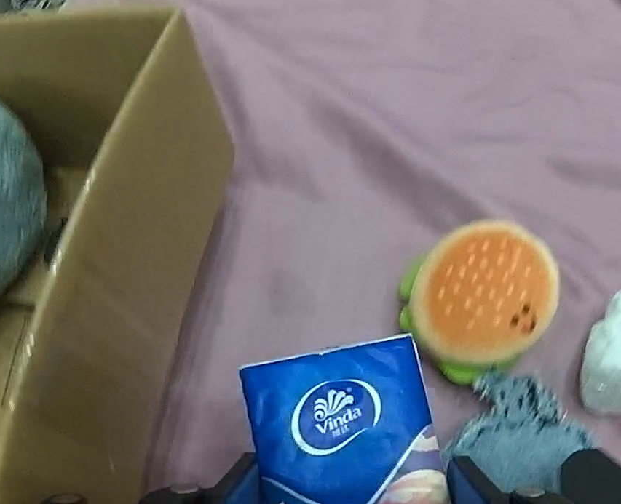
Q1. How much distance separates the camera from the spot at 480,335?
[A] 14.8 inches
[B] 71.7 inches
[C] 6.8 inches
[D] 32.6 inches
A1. C

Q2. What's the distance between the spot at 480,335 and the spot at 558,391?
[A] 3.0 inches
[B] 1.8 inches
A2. B

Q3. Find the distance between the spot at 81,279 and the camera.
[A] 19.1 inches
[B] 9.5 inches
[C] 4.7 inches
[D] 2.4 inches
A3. C

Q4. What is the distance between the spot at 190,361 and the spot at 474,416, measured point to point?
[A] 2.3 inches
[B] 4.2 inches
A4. B

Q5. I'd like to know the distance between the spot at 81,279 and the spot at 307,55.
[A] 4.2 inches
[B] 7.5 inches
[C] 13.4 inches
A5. B

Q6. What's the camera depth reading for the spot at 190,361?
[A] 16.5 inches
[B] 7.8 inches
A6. B

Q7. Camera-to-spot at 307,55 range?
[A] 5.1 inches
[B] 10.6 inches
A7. B

